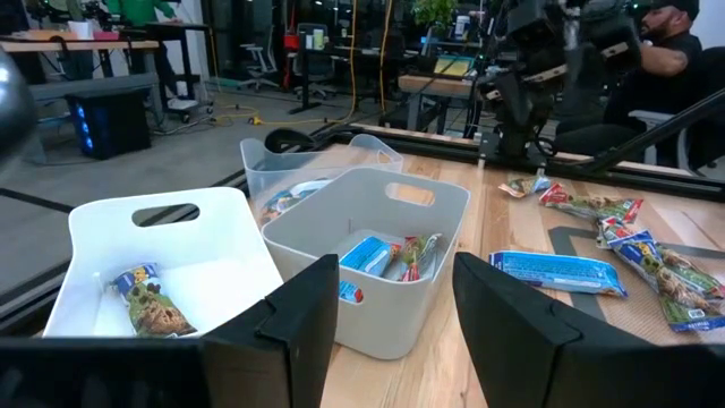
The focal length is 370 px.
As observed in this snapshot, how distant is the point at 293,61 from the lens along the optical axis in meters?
5.137

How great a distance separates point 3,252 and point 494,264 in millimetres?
2266

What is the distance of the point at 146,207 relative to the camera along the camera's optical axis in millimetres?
337

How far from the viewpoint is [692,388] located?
3.7 cm

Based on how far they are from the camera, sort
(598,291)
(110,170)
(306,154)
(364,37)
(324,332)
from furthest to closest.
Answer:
(364,37) → (110,170) → (306,154) → (598,291) → (324,332)

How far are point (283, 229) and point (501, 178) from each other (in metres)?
0.464

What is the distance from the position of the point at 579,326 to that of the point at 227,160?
3.190m

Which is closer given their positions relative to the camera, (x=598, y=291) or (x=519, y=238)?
(x=598, y=291)

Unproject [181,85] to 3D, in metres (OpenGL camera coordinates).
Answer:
(-2.016, 1.335, -4.000)

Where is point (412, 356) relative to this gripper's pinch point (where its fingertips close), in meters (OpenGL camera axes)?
(0.028, -0.100, -0.182)

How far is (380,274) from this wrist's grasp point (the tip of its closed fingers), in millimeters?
256

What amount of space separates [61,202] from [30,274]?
0.790 meters

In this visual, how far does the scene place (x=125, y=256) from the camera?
0.337 m

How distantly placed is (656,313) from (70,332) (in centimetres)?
49.6

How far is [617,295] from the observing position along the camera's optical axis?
1.206ft

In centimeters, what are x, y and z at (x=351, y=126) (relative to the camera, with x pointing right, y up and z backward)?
(-3.1, 18.4, -83.8)

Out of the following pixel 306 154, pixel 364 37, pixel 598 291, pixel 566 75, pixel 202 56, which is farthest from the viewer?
pixel 202 56

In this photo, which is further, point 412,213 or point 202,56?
point 202,56

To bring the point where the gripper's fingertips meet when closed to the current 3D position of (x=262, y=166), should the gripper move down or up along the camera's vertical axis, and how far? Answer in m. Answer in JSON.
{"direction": "up", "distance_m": 0.078}

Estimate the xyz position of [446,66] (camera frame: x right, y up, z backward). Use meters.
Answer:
(0.473, 0.818, -2.124)

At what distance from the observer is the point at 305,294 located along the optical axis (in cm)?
7.7

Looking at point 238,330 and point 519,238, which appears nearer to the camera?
point 238,330

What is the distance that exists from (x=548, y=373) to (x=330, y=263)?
2.18 inches

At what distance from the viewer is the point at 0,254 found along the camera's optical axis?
66.51 inches

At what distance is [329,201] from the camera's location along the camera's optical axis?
39.1 cm

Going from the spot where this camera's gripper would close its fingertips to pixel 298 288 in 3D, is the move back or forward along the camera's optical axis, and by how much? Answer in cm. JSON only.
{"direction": "back", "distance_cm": 2.9}

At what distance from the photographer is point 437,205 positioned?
41.1 centimetres
